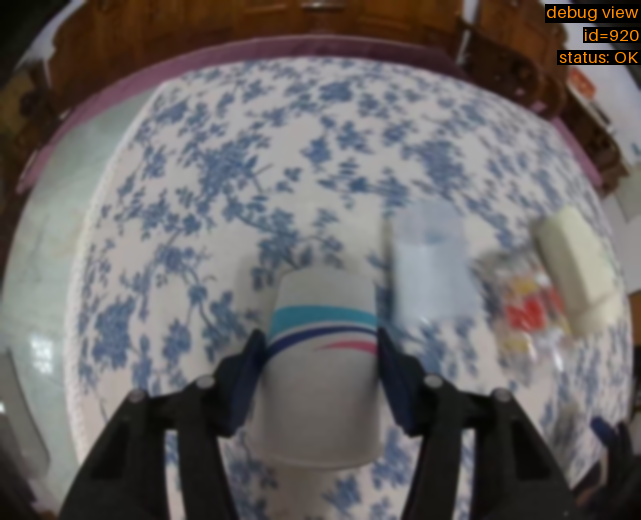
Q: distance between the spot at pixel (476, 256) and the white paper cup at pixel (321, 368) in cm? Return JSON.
{"estimate_cm": 19.0}
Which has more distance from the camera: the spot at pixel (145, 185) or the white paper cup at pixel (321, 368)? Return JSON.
{"estimate": "spot at pixel (145, 185)"}
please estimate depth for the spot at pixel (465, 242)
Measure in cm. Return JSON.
{"estimate_cm": 20.4}
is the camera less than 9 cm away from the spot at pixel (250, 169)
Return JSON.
{"estimate": false}
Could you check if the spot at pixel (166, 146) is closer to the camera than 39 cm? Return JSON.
{"estimate": true}
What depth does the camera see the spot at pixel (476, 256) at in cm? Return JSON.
{"estimate_cm": 19.9}
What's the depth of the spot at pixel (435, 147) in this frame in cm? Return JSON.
{"estimate_cm": 24.5}
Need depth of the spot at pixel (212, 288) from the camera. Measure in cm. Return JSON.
{"estimate_cm": 18.0}
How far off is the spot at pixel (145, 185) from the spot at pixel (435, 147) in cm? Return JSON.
{"estimate_cm": 33.8}
